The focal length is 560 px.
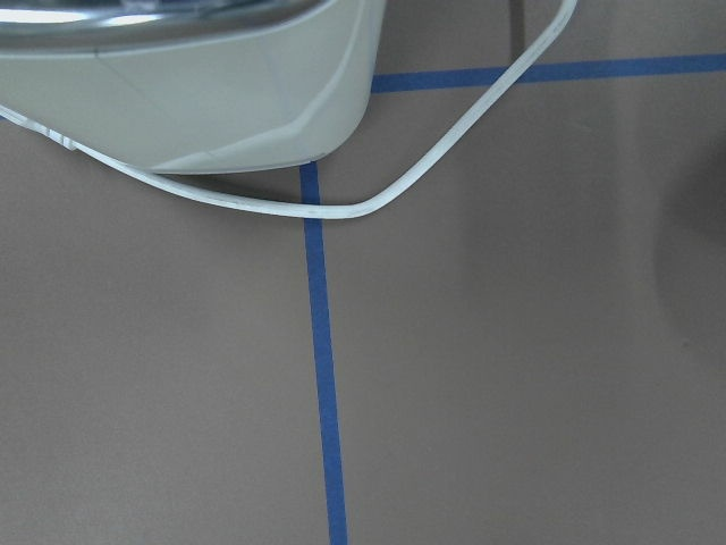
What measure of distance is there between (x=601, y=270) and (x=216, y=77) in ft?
0.76

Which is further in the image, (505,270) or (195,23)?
(505,270)

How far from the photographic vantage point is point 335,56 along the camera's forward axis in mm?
164

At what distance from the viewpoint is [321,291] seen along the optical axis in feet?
0.99

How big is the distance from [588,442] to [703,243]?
130mm

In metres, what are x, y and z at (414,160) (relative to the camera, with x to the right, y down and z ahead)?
(0.002, -0.062, 0.306)

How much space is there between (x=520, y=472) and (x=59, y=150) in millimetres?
304

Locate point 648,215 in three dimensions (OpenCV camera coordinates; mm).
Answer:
(134, -33, 312)

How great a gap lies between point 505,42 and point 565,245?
0.389 ft

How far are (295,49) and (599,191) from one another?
0.22 metres

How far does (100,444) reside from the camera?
29.2cm

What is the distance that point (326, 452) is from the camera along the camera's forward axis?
0.30m

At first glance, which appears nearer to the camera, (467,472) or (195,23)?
(195,23)

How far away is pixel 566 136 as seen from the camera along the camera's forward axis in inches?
12.24

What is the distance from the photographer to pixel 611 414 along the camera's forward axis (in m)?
0.31

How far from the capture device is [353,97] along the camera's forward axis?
0.730 feet

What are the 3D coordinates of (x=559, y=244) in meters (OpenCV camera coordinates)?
(0.083, -0.016, 0.309)

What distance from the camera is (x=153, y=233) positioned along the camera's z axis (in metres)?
0.30

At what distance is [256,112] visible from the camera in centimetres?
18.4

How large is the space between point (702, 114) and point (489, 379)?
0.19 m
